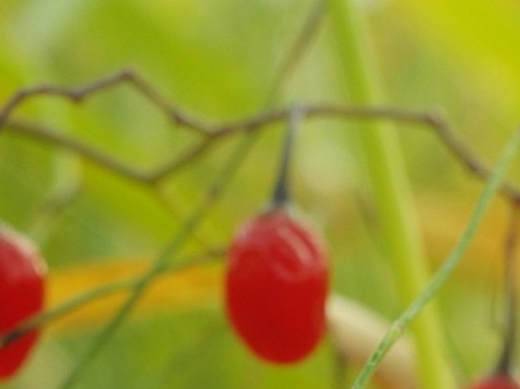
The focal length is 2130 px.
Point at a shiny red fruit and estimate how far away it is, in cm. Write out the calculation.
Location: (278, 287)
Edges: (273, 209), (282, 363)
Size in the image = √((282 − 273)² + (363 − 209)²) = 154 px
Real size ≈ 1.2 cm
Depth = focal length × real size / size in the image = 2130 × 1.2 / 154 = 16.6 cm
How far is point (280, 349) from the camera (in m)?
0.17
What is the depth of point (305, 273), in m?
0.17
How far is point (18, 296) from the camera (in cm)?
17.4
